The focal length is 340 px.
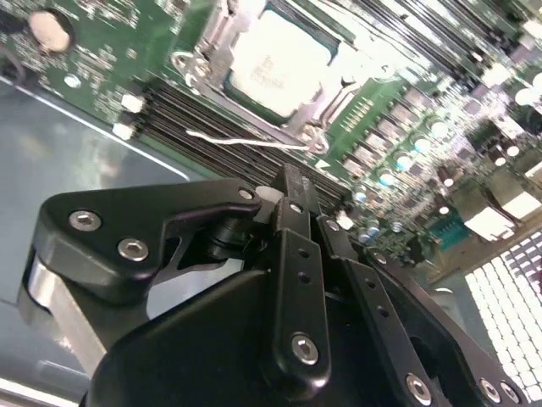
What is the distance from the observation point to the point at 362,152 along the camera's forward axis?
7.99 inches

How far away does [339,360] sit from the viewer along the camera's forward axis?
0.243 ft

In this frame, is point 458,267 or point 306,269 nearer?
point 306,269

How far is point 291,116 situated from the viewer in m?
0.193

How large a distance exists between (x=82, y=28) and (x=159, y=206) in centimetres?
15.2

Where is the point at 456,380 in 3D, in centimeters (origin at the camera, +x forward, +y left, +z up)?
(8.5, -4.8, -4.6)

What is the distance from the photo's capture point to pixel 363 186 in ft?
0.735

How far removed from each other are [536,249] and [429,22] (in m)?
0.133

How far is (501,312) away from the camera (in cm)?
18.2

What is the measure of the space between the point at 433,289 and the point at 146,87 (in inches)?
8.81

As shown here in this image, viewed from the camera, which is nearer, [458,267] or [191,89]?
[191,89]

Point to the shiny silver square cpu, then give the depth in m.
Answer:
(275, 61), 0.174 m

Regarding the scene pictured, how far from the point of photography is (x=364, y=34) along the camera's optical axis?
0.166 meters

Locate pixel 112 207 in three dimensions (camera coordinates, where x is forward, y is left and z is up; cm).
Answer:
(8.0, 3.8, -0.2)

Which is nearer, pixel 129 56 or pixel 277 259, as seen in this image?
pixel 277 259

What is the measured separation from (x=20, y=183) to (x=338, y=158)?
0.229 metres

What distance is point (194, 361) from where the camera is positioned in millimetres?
61

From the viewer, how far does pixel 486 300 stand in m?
0.193
